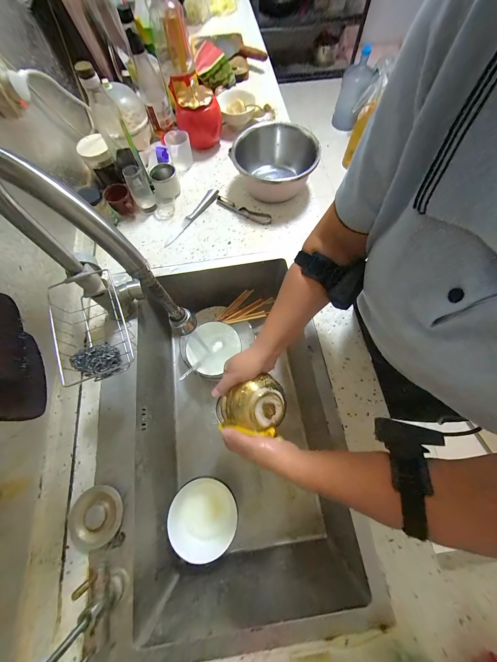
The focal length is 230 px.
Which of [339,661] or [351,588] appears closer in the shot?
[339,661]

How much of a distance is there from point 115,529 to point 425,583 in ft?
1.592

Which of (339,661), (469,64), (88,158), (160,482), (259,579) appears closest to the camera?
(469,64)

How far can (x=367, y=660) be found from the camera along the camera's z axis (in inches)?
12.15

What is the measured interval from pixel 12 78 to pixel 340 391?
79.3 centimetres

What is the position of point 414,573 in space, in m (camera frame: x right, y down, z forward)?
(0.255, 0.373, 0.351)

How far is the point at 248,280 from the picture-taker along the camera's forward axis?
61.9cm

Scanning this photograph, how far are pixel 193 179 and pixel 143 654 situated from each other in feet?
3.212

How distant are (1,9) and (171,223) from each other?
380mm

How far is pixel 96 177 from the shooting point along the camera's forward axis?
60.0 centimetres

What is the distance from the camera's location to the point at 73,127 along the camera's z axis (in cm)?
61.0

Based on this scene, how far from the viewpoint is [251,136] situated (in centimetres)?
60.6

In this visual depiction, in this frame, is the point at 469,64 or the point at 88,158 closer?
the point at 469,64

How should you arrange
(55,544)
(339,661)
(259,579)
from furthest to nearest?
1. (259,579)
2. (55,544)
3. (339,661)

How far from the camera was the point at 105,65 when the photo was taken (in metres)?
0.748

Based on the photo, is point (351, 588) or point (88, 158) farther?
point (88, 158)

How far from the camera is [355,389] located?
0.451 metres

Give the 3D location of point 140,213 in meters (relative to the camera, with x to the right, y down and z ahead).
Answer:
(-0.287, -0.313, 0.623)

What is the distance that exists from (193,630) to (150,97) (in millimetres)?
1273

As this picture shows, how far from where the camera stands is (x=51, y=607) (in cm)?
34.5

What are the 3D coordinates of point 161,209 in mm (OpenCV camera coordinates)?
(-234, -329, 634)

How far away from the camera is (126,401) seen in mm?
460

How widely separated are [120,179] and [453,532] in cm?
91.2
